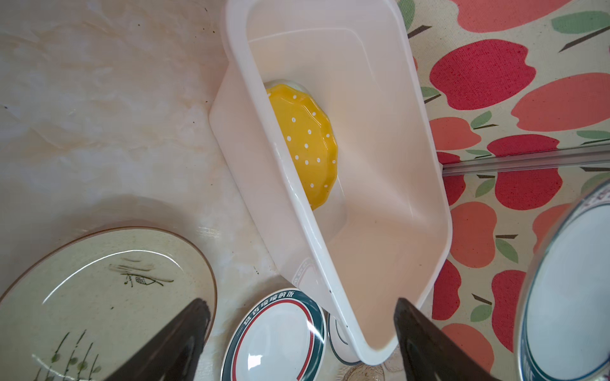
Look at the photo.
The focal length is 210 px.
The off-center distance of the yellow scalloped plate near (303, 121) from the gripper centerline is 1.1 cm to the right.
The white plastic bin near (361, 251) lies roughly 29.8 cm from the fingertips.
The along-axis distance from the fingertips to the cream painted plate near (92, 302) works out to 8.6 cm.
Seen from the wrist camera, the yellow scalloped plate near (303, 121) sits off the gripper axis vertically, at 1.8 cm up.
